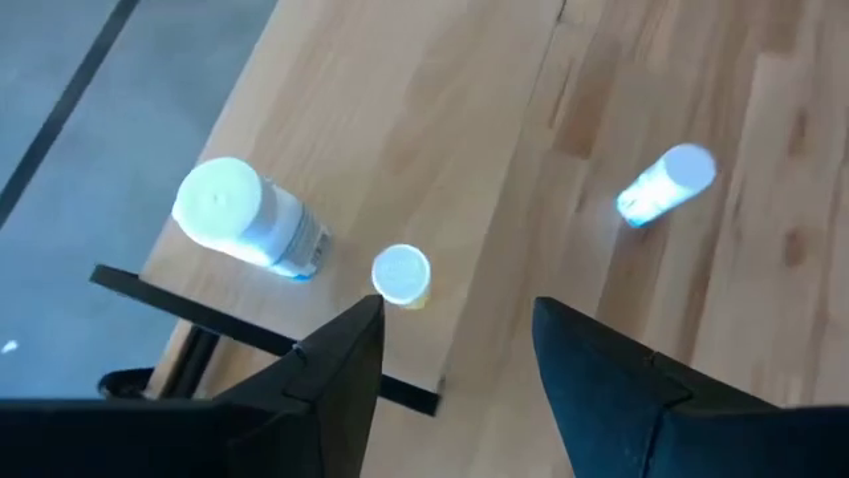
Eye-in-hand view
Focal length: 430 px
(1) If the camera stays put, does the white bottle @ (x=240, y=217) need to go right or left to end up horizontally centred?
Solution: Right.
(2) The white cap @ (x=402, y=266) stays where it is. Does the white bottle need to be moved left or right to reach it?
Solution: Right.
